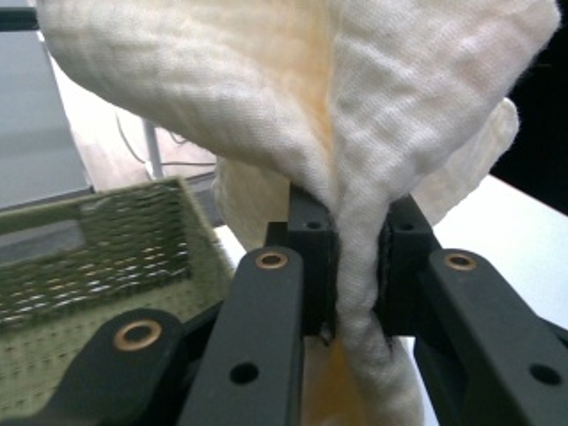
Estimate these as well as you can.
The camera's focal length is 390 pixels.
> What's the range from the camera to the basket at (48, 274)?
35.6 centimeters or so.
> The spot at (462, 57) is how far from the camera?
8.1 centimeters, roughly.
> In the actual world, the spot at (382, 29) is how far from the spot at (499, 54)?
It comes to 2.7 centimeters.
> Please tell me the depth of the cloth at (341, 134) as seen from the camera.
Estimated at 9.4 centimeters.
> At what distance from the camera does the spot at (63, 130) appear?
I'd estimate 147.2 centimeters.
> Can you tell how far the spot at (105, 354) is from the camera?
Roughly 5.8 centimeters from the viewpoint.
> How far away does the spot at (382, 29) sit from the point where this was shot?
The camera is 8.6 centimeters from the spot at (382, 29).
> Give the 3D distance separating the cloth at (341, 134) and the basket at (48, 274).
Roughly 35.0 centimeters in a straight line.
